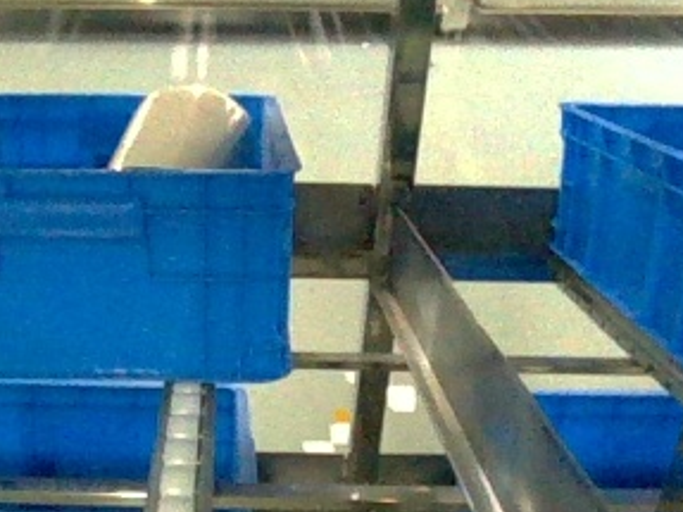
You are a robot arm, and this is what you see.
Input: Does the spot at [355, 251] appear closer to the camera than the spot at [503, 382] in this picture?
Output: No
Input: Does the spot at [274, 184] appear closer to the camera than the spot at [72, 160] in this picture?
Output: Yes
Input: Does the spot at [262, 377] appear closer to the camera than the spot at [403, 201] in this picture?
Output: Yes
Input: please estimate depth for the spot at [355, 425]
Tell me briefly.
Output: Looks like 48.8 inches.
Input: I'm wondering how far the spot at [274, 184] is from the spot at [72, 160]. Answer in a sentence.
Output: I'd say 17.9 inches.
